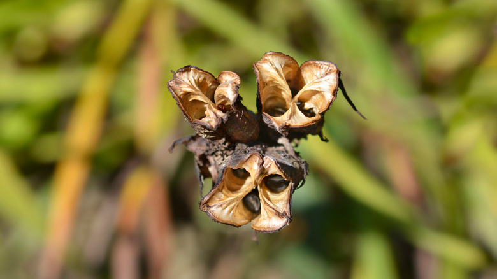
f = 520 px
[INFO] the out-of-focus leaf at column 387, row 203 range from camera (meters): 0.131
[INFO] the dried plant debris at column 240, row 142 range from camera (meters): 0.071
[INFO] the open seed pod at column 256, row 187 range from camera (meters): 0.072
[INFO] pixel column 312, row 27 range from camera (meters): 0.163
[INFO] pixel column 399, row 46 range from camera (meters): 0.165
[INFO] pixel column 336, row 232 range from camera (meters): 0.155
